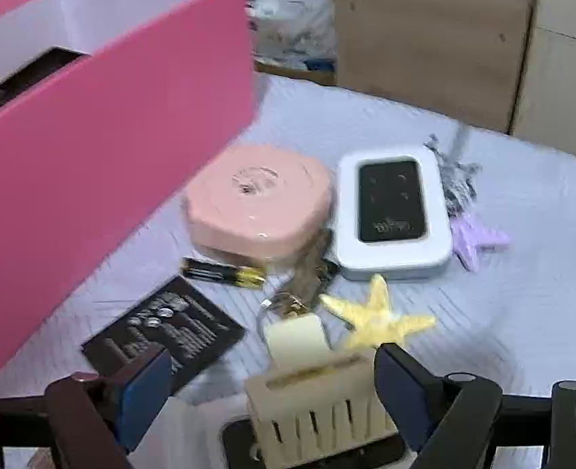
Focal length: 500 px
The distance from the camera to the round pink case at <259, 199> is 25 cm.
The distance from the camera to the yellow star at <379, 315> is 22 cm.
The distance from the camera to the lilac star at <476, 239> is 26 cm.
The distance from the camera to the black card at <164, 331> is 22 cm.
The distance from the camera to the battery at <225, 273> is 25 cm.
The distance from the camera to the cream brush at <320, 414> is 16 cm.
